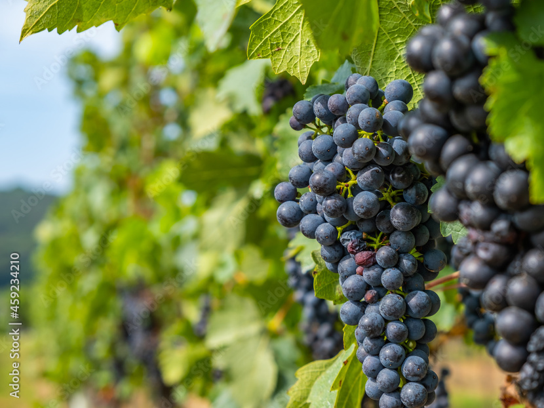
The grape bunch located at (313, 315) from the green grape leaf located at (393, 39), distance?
around 35.4 centimeters
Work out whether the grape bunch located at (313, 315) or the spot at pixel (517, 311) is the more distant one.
the grape bunch located at (313, 315)
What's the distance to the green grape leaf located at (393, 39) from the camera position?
around 48.6 centimeters
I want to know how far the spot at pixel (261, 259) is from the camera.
around 95.9 centimeters
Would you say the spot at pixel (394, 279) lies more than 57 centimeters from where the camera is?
no
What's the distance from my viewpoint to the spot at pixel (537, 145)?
around 34.5 centimeters
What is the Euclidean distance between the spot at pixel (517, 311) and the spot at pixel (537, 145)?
around 8.7 centimeters
